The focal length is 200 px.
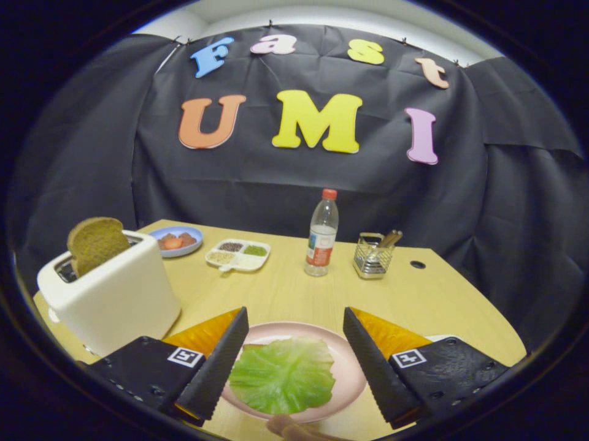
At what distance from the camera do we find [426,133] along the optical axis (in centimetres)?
67.8

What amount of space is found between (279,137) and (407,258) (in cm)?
73.5

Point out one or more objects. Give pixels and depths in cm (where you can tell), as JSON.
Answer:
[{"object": "clear water bottle", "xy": [322, 234]}, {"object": "green lettuce leaf", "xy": [282, 375]}, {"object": "white toaster", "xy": [111, 294]}, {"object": "wire holder", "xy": [372, 256]}, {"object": "pink plate", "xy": [348, 361], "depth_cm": 20.2}]

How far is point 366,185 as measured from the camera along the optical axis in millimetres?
779

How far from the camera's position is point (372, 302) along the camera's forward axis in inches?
14.60

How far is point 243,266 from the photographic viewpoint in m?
0.461

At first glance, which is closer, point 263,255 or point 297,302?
point 297,302

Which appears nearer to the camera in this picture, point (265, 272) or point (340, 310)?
point (340, 310)

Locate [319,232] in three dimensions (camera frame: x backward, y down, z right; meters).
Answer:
(-0.442, 0.031, 0.056)

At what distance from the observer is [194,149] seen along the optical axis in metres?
0.749

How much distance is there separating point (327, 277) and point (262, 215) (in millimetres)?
460

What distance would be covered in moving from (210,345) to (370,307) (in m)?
0.365

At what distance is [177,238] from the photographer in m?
0.532

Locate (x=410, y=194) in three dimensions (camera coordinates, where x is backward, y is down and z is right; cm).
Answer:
(-77.3, -13.8, 52.0)

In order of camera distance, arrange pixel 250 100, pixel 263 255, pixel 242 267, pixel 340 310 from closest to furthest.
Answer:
1. pixel 340 310
2. pixel 242 267
3. pixel 263 255
4. pixel 250 100

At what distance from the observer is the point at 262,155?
2.533ft

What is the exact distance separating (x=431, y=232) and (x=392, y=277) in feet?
1.732

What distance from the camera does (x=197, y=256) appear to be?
0.498m
